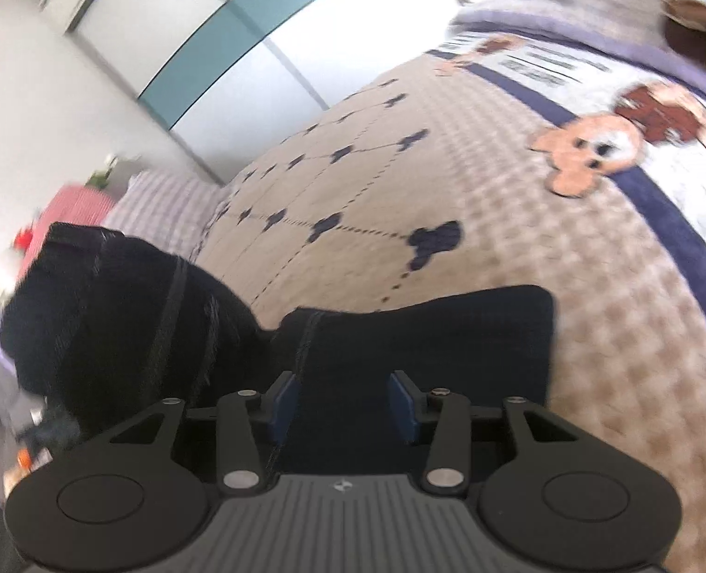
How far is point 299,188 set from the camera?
69.7 centimetres

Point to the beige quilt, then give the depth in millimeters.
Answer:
(441, 203), 352 millimeters

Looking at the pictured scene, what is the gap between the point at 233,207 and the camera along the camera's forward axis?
0.993 meters

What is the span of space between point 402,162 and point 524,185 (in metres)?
0.231

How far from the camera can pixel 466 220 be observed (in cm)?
30.9

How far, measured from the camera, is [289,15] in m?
1.238

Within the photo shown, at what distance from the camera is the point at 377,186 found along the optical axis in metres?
0.475

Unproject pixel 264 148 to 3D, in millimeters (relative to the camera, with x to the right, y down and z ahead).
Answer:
(-476, -756, 1740)

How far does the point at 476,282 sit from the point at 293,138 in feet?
3.617

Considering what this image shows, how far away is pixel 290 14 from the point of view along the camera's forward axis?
123.3 centimetres

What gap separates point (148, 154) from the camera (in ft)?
4.945

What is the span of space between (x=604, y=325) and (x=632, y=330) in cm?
2.0

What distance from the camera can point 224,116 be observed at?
1.608 meters

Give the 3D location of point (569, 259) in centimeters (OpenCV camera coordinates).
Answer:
(15.4, -2.0, 21.0)

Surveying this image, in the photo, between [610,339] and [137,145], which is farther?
[137,145]

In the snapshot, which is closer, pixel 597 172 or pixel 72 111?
pixel 597 172

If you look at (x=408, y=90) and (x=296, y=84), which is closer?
(x=408, y=90)

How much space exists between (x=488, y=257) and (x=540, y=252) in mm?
45
